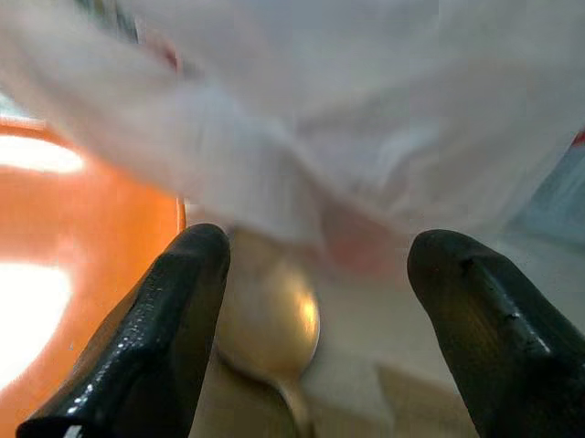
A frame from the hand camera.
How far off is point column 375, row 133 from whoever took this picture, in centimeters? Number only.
11.1

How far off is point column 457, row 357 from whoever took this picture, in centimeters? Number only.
7.4

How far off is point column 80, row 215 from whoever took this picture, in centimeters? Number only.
16.9

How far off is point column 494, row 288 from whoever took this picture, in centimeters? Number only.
6.6

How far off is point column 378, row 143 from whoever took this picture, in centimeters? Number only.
11.4

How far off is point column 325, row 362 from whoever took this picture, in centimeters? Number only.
13.4

